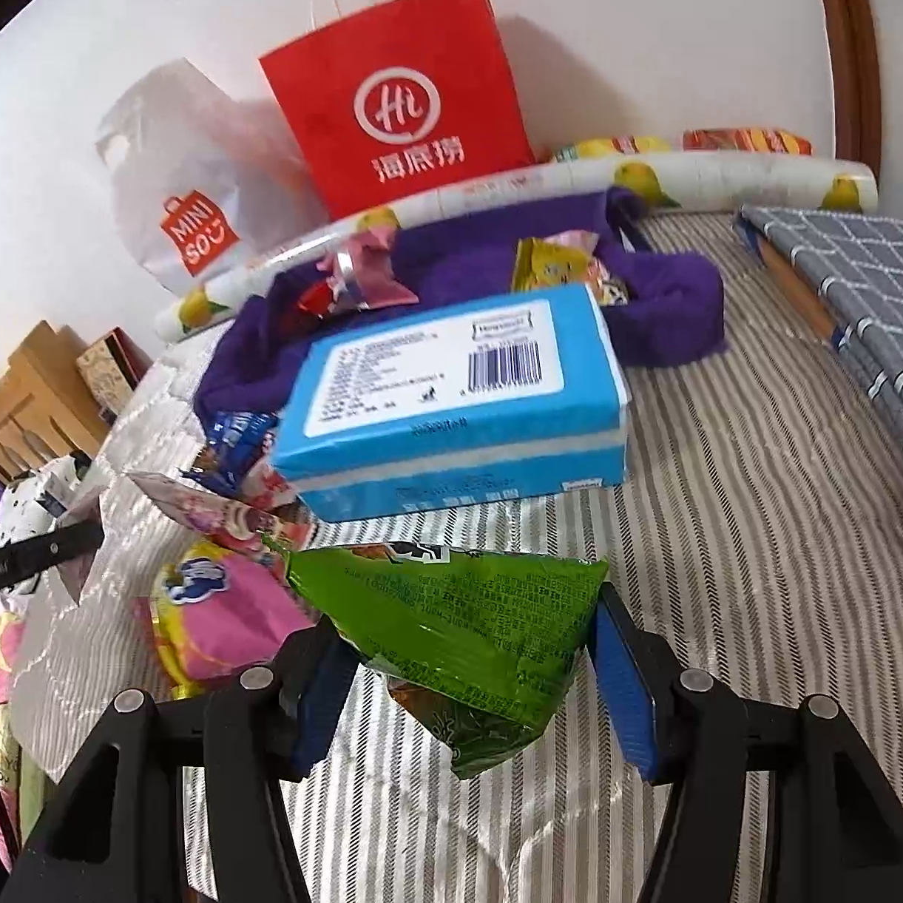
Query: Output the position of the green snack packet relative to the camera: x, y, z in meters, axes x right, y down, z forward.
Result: (-0.002, 0.032, 0.095)
